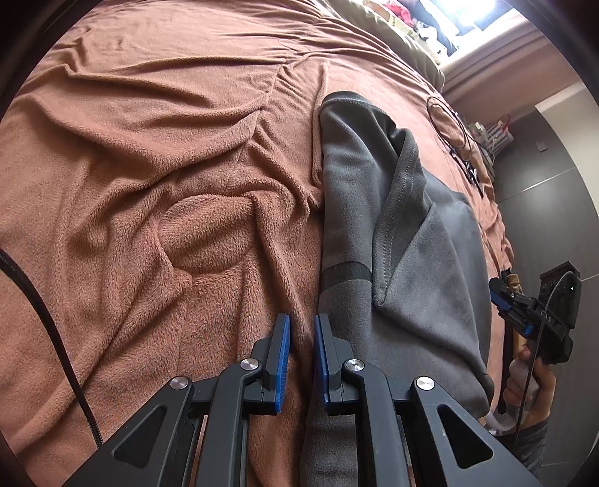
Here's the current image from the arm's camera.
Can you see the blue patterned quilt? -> No.
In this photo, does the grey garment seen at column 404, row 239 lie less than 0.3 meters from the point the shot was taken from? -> Yes.
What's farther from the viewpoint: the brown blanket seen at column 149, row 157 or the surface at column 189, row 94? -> The surface at column 189, row 94, by depth.
